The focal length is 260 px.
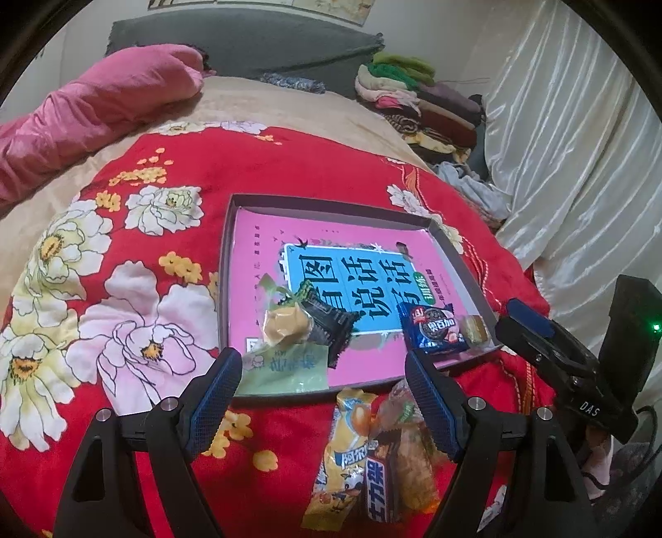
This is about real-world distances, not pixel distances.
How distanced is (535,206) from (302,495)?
5.440ft

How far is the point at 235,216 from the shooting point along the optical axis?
0.904ft

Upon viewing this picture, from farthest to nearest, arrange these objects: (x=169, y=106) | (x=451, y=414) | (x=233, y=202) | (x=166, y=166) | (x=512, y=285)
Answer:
1. (x=169, y=106)
2. (x=512, y=285)
3. (x=166, y=166)
4. (x=233, y=202)
5. (x=451, y=414)

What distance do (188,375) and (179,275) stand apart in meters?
0.088

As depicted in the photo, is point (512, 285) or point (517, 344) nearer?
point (517, 344)

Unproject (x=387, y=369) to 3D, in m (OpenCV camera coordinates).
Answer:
(0.056, 0.078, 0.220)

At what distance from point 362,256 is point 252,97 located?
970 millimetres

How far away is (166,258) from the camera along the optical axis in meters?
0.198

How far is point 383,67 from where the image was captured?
123.1 cm

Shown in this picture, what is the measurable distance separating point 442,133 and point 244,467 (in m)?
1.956

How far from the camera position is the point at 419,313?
246mm

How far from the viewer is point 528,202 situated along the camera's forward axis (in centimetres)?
109.1

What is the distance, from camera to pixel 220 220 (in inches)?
10.91

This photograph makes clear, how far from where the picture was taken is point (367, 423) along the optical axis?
0.159 meters

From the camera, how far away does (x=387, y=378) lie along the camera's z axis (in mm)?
214

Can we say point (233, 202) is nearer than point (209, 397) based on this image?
No

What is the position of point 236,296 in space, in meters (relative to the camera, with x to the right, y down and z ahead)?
(-0.081, 0.012, 0.223)

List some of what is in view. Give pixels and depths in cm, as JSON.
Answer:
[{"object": "shallow tray", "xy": [331, 204], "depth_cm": 32.4}]
